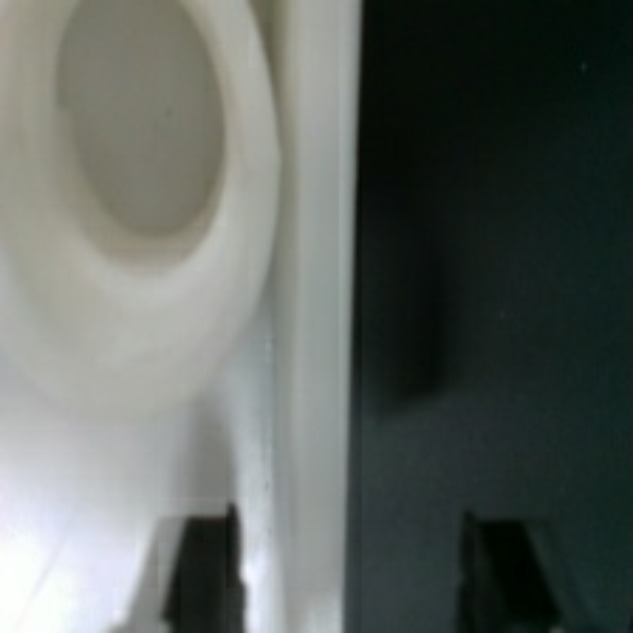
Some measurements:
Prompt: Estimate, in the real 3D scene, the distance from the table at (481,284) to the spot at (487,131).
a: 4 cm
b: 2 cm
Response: b

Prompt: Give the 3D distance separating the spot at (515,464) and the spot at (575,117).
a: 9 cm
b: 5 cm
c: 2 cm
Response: b

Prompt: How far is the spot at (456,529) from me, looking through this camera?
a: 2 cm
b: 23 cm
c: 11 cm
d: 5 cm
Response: c

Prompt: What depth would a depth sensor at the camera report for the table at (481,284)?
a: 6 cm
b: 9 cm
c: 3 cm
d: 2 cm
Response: b

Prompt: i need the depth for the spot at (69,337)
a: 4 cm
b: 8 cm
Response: b

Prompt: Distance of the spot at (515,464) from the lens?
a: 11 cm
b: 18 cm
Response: a

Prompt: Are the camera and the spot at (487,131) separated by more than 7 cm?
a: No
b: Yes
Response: b

